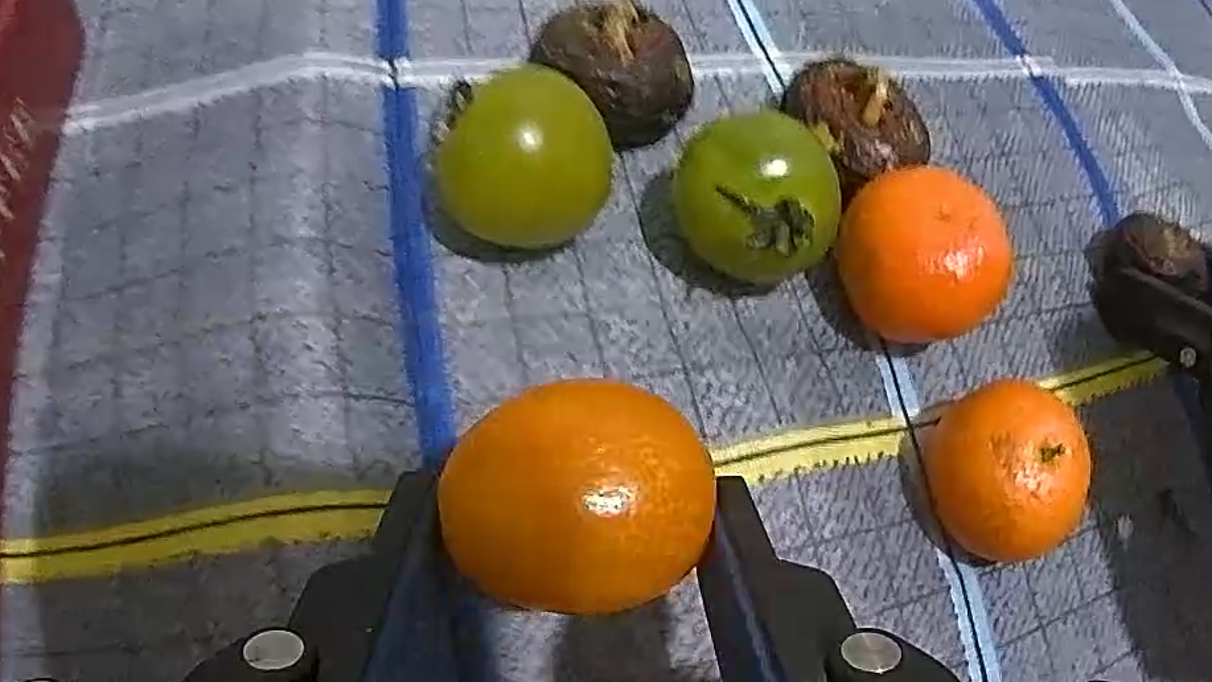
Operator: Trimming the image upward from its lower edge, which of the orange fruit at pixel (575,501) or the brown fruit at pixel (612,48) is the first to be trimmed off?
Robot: The orange fruit
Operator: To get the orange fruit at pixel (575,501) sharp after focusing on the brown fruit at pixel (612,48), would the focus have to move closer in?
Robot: Yes
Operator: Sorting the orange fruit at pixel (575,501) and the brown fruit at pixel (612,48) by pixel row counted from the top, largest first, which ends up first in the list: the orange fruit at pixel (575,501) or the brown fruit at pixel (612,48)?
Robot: The orange fruit
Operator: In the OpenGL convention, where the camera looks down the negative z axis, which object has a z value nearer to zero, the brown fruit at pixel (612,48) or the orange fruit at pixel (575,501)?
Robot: The orange fruit
